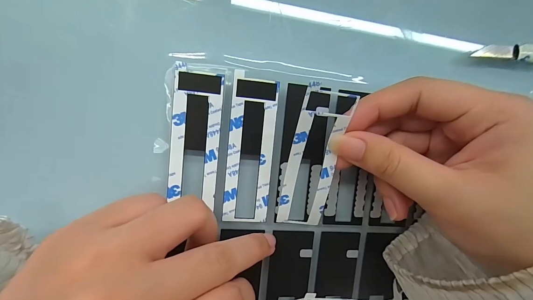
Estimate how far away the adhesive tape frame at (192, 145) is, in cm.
15.3
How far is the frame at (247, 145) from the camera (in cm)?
16.0
